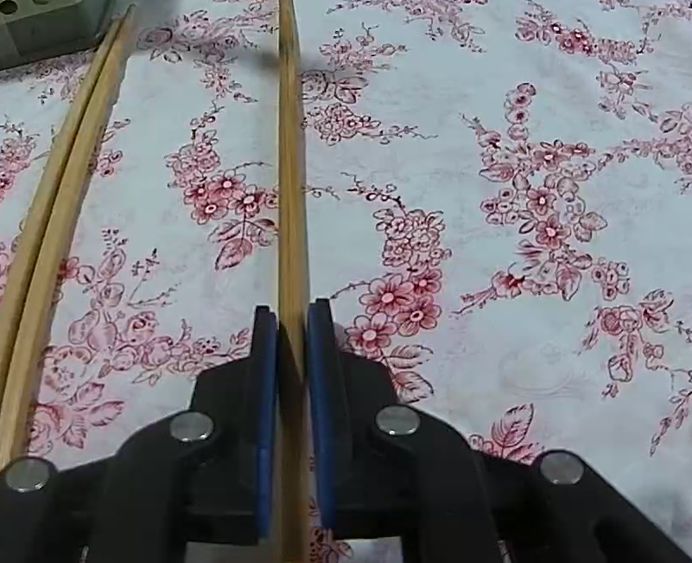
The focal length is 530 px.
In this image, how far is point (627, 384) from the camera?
12.5cm

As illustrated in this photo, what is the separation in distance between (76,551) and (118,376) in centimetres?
6.7

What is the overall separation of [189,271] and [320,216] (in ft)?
0.136

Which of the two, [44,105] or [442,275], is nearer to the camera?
[442,275]

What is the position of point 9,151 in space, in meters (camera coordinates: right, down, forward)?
(-0.131, -0.047, 0.172)

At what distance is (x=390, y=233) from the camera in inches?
5.97

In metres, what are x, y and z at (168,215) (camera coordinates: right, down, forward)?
(-0.055, -0.019, 0.156)

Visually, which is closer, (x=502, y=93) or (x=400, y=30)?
(x=502, y=93)

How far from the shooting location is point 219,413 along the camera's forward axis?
0.290ft

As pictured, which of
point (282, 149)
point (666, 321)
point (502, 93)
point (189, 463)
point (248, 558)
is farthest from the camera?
point (502, 93)

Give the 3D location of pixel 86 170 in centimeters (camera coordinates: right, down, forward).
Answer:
(-8.9, -3.6, 16.5)

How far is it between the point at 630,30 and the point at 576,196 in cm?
12.6

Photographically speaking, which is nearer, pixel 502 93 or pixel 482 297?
pixel 482 297

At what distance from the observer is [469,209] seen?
15.5 cm

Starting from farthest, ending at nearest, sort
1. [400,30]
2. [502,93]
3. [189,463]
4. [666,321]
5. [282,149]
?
[400,30] → [502,93] → [282,149] → [666,321] → [189,463]

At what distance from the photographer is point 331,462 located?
8.0 centimetres

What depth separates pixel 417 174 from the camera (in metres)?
0.163

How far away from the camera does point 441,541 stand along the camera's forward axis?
0.063 m

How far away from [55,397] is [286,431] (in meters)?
0.063

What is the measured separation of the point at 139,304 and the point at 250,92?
9.3cm

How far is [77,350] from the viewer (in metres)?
0.132

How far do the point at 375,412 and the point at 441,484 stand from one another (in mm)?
22

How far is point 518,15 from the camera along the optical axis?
21.5 centimetres
